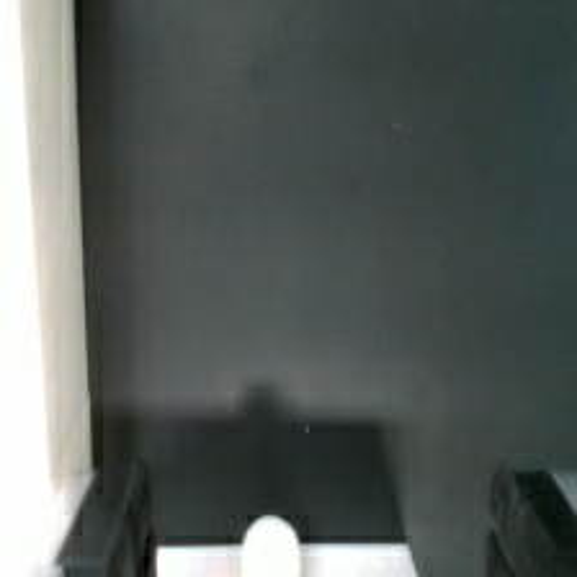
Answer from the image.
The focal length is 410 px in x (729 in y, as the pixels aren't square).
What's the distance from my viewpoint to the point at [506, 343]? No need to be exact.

15 cm

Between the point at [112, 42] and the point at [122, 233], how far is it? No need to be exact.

3 cm

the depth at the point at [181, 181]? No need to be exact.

13 cm

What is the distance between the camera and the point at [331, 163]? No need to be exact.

13 cm

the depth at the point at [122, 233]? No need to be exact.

13 cm

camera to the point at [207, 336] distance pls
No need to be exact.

14 cm

